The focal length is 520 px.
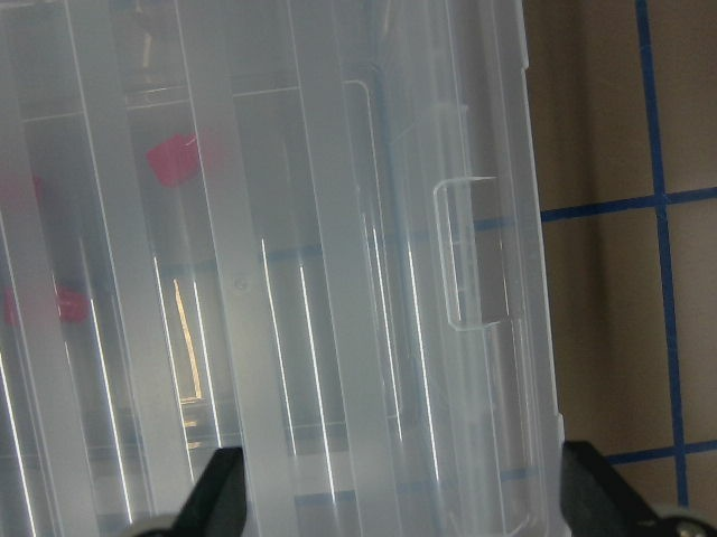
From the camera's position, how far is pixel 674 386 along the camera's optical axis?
1.593 feet

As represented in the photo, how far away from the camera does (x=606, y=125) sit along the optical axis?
46.3 cm

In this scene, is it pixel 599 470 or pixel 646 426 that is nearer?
pixel 599 470

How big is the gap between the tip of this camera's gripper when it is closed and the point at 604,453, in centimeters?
41.4

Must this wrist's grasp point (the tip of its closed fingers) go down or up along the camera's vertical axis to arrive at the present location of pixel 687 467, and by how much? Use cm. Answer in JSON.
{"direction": "down", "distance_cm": 13.2}

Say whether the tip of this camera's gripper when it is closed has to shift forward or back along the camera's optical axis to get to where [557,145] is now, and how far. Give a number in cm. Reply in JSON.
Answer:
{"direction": "forward", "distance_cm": 30.4}

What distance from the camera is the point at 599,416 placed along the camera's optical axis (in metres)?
0.488

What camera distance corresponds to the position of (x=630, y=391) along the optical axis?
0.486 meters

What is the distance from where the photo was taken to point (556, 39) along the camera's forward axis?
45.6 cm

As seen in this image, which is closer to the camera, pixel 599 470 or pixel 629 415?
pixel 599 470

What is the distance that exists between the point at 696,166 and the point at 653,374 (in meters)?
0.194

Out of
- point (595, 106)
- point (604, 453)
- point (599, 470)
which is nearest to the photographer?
point (599, 470)

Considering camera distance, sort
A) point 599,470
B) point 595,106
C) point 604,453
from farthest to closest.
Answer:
point 604,453 > point 595,106 > point 599,470

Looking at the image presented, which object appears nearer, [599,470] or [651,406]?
[599,470]

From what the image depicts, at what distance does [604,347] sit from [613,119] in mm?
207

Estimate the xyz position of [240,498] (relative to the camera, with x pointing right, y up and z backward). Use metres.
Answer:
(-0.033, -0.062, -0.141)

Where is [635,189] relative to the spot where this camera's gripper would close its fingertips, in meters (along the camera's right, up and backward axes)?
(0.236, 0.129, -0.308)

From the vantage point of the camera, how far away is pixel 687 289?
477 mm

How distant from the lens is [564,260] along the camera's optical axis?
474 millimetres

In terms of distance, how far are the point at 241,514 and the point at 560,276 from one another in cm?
40.1

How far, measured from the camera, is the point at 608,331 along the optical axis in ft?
1.576

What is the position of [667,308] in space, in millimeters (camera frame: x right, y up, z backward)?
(282, -37, -479)

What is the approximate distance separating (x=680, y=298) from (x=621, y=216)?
9.5 cm

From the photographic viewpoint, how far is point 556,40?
1.495 ft

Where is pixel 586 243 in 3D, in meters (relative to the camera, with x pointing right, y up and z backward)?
(0.205, 0.023, -0.473)

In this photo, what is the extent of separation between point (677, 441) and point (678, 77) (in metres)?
0.335

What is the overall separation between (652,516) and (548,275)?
384mm
